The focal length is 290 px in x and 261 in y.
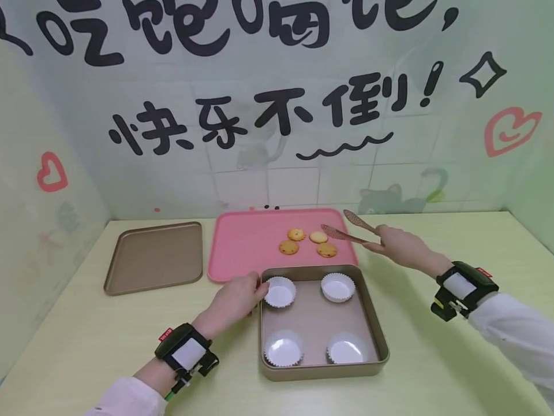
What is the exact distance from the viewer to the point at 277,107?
54.4cm

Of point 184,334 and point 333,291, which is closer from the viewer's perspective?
point 184,334

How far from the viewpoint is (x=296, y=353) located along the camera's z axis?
44.1 cm

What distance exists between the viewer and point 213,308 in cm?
41.8

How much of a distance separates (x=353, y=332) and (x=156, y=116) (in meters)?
0.549

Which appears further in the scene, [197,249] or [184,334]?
[197,249]

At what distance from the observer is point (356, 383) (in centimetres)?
42.1

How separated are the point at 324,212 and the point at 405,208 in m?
0.211

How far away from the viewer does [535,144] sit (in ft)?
1.968

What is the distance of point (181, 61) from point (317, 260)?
0.478 meters

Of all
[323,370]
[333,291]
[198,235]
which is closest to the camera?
[323,370]

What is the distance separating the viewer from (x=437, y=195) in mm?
693

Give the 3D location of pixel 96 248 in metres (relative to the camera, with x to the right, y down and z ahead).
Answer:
(-0.402, 0.100, 0.640)

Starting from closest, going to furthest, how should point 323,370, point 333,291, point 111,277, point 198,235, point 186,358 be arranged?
point 186,358 < point 323,370 < point 333,291 < point 111,277 < point 198,235

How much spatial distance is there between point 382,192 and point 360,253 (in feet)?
0.621

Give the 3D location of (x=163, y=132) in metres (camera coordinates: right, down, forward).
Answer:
(-0.224, -0.164, 0.565)

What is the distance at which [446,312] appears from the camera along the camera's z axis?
1.380 ft

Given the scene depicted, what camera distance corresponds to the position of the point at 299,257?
1.976 feet

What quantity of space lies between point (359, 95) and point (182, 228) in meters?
0.501

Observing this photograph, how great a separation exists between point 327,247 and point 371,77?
377mm

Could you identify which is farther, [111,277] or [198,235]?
[198,235]

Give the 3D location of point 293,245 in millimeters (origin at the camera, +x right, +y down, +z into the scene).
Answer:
(38, 92, 635)

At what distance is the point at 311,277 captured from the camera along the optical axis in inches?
21.86
